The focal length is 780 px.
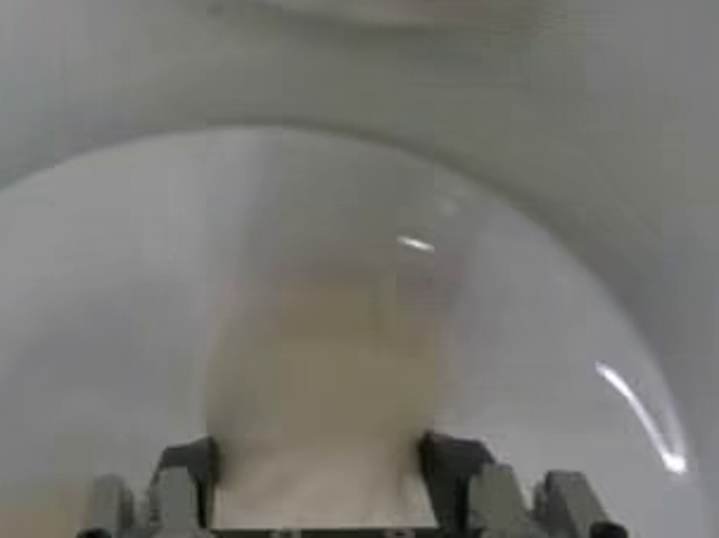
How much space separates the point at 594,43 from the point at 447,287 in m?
0.11

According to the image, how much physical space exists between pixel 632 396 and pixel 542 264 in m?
0.06

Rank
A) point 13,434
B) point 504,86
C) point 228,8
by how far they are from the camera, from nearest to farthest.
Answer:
point 13,434, point 228,8, point 504,86

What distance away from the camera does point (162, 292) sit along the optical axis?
0.24m

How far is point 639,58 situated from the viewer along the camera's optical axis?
0.976 ft

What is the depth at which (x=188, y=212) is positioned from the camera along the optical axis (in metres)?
0.23

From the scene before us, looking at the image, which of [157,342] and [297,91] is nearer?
[157,342]

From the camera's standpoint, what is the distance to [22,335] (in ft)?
0.74

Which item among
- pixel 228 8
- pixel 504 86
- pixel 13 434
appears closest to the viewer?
pixel 13 434

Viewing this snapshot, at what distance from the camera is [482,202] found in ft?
0.84

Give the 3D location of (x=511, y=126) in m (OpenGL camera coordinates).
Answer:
(0.053, 0.050, -0.284)

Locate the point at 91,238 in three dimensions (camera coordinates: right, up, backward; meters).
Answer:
(-0.080, 0.009, -0.226)

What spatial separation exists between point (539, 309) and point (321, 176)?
0.09 m

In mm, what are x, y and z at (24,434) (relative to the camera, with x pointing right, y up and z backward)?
(-103, -51, -232)

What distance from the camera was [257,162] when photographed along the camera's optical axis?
234 millimetres

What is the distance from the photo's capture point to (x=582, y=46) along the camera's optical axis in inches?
11.46

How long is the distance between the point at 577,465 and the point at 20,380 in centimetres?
18.7

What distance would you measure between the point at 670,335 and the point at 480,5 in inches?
5.48

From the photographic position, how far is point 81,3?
244 millimetres

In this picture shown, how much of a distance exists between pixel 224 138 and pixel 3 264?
74 millimetres

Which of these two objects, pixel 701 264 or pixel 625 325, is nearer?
pixel 625 325

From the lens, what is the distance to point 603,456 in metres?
0.28

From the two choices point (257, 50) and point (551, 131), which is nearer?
point (257, 50)
